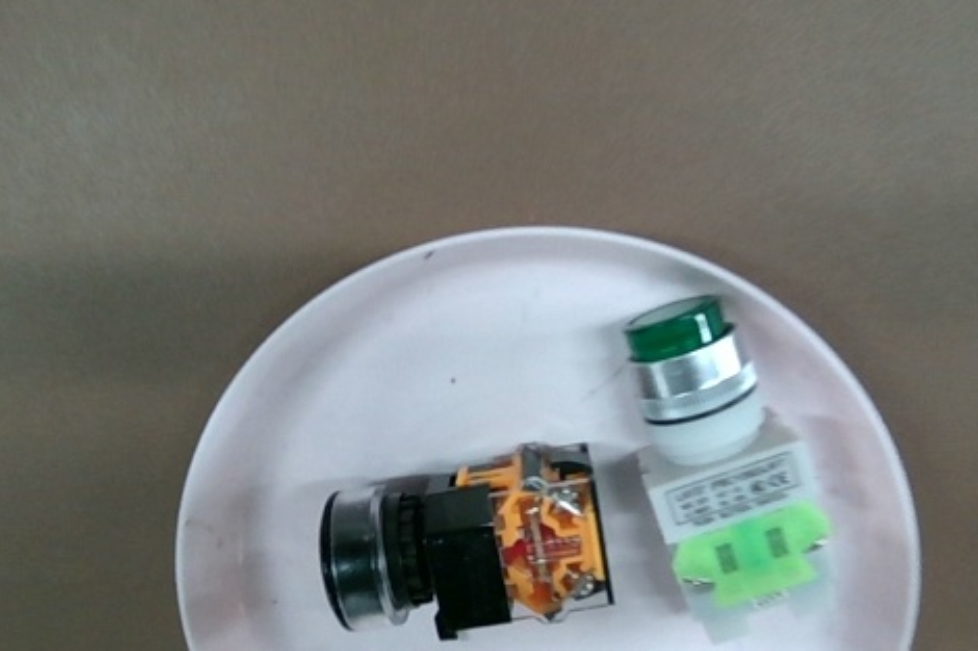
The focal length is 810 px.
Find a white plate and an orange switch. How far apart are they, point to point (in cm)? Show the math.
White plate: pixel (379, 342), depth ≈ 20.2 cm
Orange switch: pixel (483, 552), depth ≈ 18.7 cm
Difference across the image ≈ 5.6 cm
Depth difference = 20.2 − 18.7 = 1.5 cm
Straight-line distance = √(difference across the image² + depth difference²) = √(5.6² + 1.5²) = 5.8 cm
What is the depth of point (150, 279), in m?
0.20
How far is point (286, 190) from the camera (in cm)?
19.7
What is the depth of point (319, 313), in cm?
18.9
